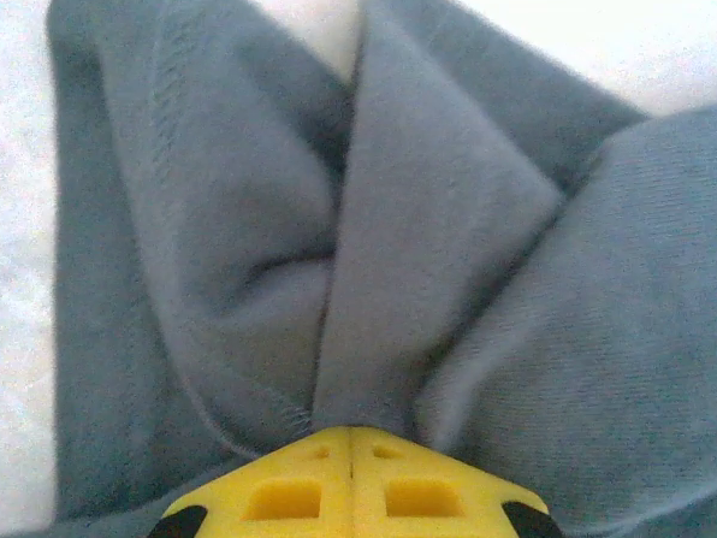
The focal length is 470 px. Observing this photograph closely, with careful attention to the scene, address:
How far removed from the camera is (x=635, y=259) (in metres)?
0.089

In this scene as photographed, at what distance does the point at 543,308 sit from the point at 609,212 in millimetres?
23

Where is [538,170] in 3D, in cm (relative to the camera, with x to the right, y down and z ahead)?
(3.7, -2.0, 9.8)

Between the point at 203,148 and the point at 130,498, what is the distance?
73 mm

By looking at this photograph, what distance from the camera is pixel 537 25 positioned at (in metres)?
0.099

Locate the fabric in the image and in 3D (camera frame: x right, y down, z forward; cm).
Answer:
(451, 225), at (1.7, -0.8, 8.9)

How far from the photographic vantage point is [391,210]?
88 mm

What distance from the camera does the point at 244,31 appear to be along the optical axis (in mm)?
85

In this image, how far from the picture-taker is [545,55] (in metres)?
0.100

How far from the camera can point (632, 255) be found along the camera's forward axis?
0.089 meters

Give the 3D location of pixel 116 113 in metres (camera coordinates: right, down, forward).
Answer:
(-0.044, -0.028, 0.085)

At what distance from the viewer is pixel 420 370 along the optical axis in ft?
0.306

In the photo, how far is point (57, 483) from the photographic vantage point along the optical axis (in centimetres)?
9.4

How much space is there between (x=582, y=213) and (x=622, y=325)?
0.072 feet

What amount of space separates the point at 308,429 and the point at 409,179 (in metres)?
0.052
